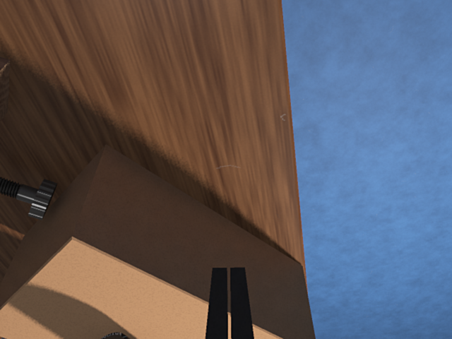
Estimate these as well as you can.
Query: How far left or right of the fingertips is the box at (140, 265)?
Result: Estimate: 0.042 m left.
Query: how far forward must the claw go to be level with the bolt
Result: 0.099 m in the pointing direction.
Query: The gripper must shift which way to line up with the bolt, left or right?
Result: Should be left.
